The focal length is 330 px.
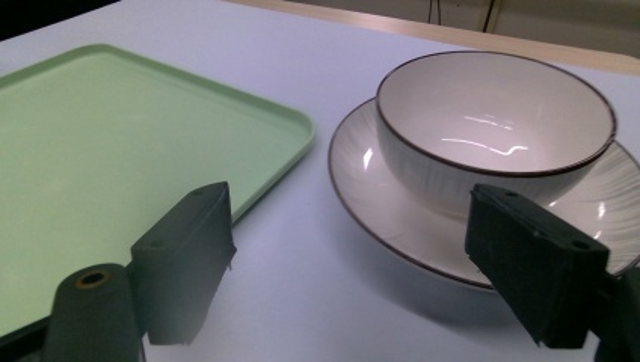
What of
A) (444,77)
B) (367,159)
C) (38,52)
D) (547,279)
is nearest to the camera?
(547,279)

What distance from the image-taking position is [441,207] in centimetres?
17.0

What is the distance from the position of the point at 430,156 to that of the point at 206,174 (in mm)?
172

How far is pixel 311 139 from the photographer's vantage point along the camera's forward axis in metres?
0.258

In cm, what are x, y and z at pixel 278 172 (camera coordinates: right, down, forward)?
(-2.9, -0.6, 23.4)

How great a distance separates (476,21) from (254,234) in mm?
1484

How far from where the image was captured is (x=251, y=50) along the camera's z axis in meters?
0.408

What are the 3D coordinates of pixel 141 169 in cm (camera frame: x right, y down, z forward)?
(-14.2, -0.9, 25.9)

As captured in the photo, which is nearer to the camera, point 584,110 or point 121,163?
point 584,110

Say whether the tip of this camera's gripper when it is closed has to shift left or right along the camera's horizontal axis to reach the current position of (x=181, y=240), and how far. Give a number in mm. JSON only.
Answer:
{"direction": "left", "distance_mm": 37}

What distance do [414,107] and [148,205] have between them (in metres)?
0.192

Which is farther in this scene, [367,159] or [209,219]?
[367,159]

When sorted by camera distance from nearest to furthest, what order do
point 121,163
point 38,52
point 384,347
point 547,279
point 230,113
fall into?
1. point 547,279
2. point 384,347
3. point 121,163
4. point 230,113
5. point 38,52

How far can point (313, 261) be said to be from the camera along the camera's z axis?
19.5 cm

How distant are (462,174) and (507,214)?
0.066 meters

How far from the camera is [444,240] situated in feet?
0.632

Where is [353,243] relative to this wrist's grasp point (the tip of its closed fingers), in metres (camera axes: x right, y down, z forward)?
(0.012, 0.032, 0.089)

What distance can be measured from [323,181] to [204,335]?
124 millimetres

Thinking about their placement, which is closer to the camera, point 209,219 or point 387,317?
point 209,219

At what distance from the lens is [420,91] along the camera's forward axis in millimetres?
205

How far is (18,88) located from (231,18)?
28.0 centimetres

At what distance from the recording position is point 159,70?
0.373 m

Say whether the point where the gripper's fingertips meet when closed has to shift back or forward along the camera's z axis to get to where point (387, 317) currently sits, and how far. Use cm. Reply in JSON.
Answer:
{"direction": "forward", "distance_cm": 5.6}

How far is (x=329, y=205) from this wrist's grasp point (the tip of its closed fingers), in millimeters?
111

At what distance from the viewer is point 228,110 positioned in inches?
12.15

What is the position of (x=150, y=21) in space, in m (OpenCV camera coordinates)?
(-0.266, -0.250, 0.513)

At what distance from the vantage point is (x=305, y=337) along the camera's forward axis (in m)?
0.165
